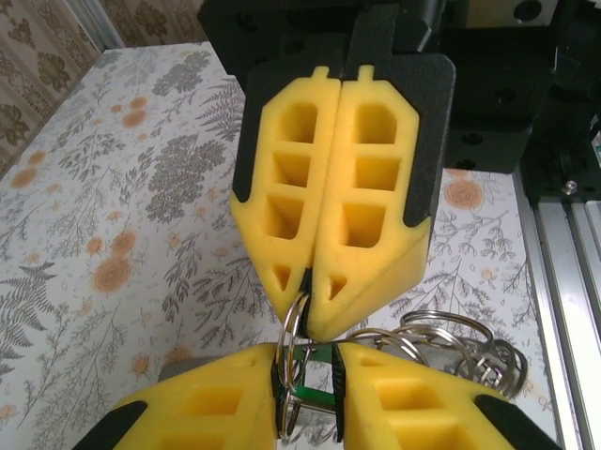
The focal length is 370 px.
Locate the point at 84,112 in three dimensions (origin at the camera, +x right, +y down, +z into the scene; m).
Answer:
(-0.372, -0.193, 0.614)

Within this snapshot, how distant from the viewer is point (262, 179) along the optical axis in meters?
0.095

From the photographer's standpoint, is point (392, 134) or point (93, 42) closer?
point (392, 134)

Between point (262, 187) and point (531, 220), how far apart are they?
36.2 centimetres

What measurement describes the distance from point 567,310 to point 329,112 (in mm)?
327

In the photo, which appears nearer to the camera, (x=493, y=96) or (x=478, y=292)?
(x=493, y=96)

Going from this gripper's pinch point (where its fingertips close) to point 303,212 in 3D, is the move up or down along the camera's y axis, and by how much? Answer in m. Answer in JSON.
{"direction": "up", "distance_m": 0.038}

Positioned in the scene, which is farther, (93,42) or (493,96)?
(93,42)

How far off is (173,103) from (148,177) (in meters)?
0.159

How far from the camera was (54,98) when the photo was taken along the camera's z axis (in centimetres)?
67.5

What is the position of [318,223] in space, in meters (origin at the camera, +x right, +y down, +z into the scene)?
(0.004, 0.000, 0.089)

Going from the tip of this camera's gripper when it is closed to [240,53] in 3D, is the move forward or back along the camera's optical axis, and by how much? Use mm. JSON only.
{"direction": "forward", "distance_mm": 25}

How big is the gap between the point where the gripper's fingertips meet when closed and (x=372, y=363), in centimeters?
2.1

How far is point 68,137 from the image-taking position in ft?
1.905

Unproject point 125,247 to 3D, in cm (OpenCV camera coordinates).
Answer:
(-21.1, 2.7, 43.1)

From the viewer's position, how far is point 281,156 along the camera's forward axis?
3.73 inches

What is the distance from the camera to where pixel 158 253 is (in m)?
0.418

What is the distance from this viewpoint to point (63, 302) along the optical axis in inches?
15.84

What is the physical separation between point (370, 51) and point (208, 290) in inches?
13.04

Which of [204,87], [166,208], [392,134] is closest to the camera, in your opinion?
[392,134]

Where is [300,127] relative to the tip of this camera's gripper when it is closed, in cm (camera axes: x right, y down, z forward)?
(-0.3, -6.1, 0.6)

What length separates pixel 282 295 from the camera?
0.090 meters

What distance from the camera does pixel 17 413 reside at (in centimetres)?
34.0

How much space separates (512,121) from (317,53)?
68 millimetres

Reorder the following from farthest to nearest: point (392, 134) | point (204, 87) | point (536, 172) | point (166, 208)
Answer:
point (204, 87), point (166, 208), point (536, 172), point (392, 134)

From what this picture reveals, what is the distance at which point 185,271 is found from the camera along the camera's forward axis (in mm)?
399

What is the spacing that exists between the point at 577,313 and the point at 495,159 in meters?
0.263
